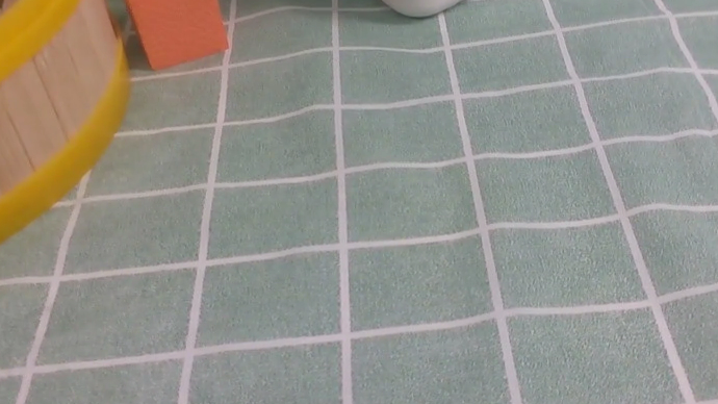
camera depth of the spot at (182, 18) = 40.7 cm
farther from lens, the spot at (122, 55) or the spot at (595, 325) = the spot at (122, 55)
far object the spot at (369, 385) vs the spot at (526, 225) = the spot at (526, 225)
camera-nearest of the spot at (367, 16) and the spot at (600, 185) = the spot at (600, 185)
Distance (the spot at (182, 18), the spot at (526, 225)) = 18.1 cm
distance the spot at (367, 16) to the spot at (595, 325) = 20.4 cm
